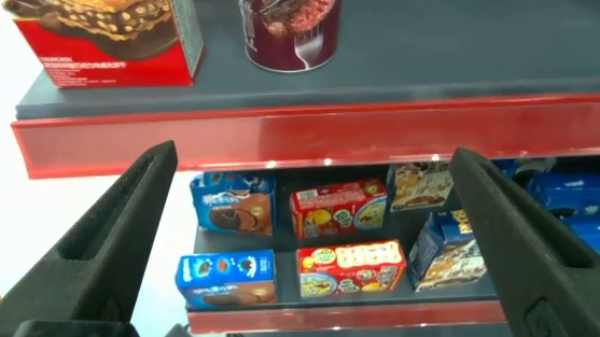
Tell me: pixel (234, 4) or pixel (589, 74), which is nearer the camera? pixel (589, 74)
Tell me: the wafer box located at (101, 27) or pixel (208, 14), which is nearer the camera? the wafer box located at (101, 27)
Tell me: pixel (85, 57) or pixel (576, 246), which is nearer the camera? pixel (576, 246)
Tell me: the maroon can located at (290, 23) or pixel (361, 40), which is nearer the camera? the maroon can located at (290, 23)
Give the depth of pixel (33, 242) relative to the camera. 123.1cm
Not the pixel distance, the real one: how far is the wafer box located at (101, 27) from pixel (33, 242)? 138.6cm
